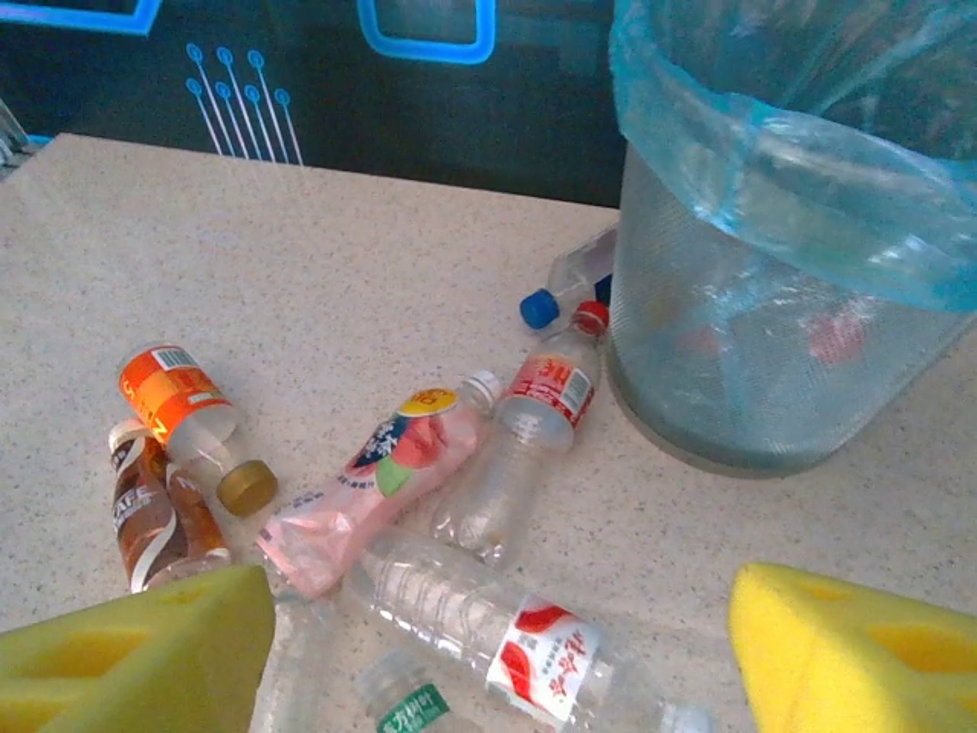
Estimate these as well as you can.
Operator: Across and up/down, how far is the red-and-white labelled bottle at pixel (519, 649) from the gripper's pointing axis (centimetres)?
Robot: 1.4 centimetres to the right; 21.5 centimetres down
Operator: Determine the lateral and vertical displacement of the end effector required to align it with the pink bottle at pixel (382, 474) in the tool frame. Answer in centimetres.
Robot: 7.5 centimetres to the left; 16.7 centimetres down
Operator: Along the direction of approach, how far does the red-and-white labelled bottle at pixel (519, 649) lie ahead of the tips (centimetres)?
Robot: 16.3 centimetres
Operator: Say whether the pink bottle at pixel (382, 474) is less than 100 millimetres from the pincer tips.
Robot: nope
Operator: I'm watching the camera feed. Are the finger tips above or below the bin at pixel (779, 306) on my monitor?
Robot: below
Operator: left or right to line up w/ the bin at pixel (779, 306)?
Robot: right
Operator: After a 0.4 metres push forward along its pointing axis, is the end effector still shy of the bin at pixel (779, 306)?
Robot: nope
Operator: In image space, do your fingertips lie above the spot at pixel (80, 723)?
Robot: yep
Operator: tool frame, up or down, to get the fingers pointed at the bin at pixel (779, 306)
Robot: down
